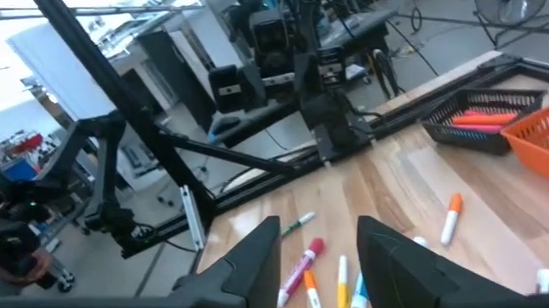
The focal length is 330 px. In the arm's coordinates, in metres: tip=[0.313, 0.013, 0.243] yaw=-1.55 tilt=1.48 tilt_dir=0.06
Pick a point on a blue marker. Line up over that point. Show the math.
Blue marker: at (361, 307)
Where the gripper would land: below the image
Gap right in the image ~ -0.037 m
Gap up in the image ~ 0.170 m
Image right, in the arm's axes = (cos(yaw), sin(yaw)) = (cos(-1.55), sin(-1.55)) = (0.021, -1.000)
Image up, in the arm's axes = (-sin(yaw), cos(yaw)) = (1.000, 0.021)
Move = gap right * image right + gap up * image up = -0.037 * (0.021, -1.000) + 0.170 * (1.000, 0.021) = (0.169, 0.041) m
New position = tip + move = (0.313, 0.013) + (0.169, 0.041) = (0.482, 0.054) m
Length of the move = sqrt(0.169**2 + 0.041**2) = 0.174 m
Lined up before the move (within 0.02 m)? 0.174 >= 0.02, so no
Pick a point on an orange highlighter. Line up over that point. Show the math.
Orange highlighter: at (310, 279)
Where the gripper would land: below the image
Gap right in the image ~ -0.098 m
Gap up in the image ~ 0.243 m
Image right, in the arm's axes = (cos(yaw), sin(yaw)) = (cos(-1.55), sin(-1.55)) = (0.021, -1.000)
Image up, in the arm's axes = (-sin(yaw), cos(yaw)) = (1.000, 0.021)
Move = gap right * image right + gap up * image up = -0.098 * (0.021, -1.000) + 0.243 * (1.000, 0.021) = (0.241, 0.103) m
New position = tip + move = (0.313, 0.013) + (0.241, 0.103) = (0.554, 0.116) m
Length of the move = sqrt(0.241**2 + 0.103**2) = 0.262 m
Lined up before the move (within 0.02 m)? 0.262 >= 0.02, so no
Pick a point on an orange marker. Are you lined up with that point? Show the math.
Orange marker: at (457, 199)
Where the gripper would land: below the image
Gap right in the image ~ 0.124 m
Gap up in the image ~ 0.280 m
Image right, in the arm's axes = (cos(yaw), sin(yaw)) = (cos(-1.55), sin(-1.55)) = (0.021, -1.000)
Image up, in the arm's axes = (-sin(yaw), cos(yaw)) = (1.000, 0.021)
Move = gap right * image right + gap up * image up = 0.124 * (0.021, -1.000) + 0.280 * (1.000, 0.021) = (0.283, -0.118) m
New position = tip + move = (0.313, 0.013) + (0.283, -0.118) = (0.596, -0.105) m
Length of the move = sqrt(0.283**2 + (-0.118)**2) = 0.307 m
Lined up (within 0.02 m)? 0.307 >= 0.02, so no
